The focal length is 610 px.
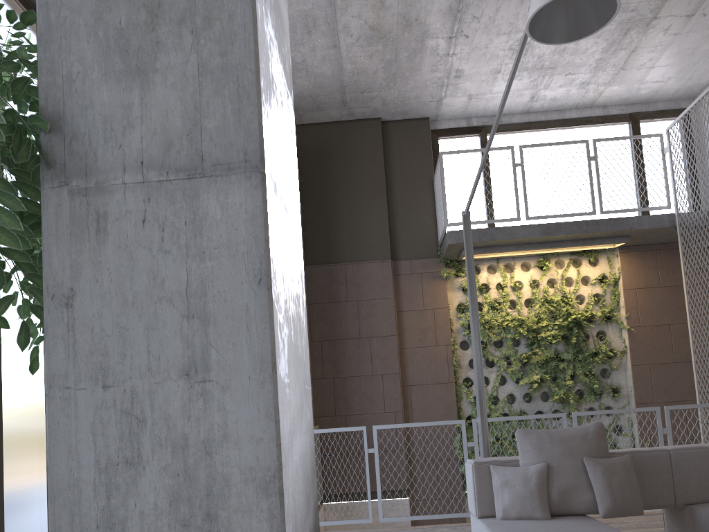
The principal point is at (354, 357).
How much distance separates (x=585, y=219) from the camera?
8321mm

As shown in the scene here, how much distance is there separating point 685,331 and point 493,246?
2.80 m

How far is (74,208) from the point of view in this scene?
42.4 inches

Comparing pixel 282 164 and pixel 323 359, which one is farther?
pixel 323 359

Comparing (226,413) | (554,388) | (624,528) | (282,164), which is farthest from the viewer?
(554,388)

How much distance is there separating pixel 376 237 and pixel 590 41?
3331 millimetres

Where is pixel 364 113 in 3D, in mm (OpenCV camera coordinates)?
(135, -3279, 8178)

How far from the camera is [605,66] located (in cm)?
740

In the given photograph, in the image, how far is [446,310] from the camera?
8142 mm

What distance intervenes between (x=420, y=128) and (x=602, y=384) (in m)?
4.27

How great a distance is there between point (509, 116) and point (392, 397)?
14.0ft

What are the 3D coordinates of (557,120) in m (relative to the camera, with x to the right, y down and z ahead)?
(2.82, -3.29, 8.45)

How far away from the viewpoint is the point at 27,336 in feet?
3.78

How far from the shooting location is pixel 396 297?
818 centimetres

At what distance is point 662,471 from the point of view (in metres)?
3.82

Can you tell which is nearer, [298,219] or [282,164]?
[282,164]

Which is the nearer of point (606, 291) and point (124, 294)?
point (124, 294)

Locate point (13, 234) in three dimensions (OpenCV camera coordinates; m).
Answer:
(-0.61, -0.22, 1.08)

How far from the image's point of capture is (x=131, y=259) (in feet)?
3.49

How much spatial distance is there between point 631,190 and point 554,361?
2611 mm

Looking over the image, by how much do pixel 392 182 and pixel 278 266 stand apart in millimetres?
7556

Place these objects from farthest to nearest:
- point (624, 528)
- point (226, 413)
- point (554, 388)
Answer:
point (554, 388) > point (624, 528) > point (226, 413)

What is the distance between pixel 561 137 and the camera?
8427 mm
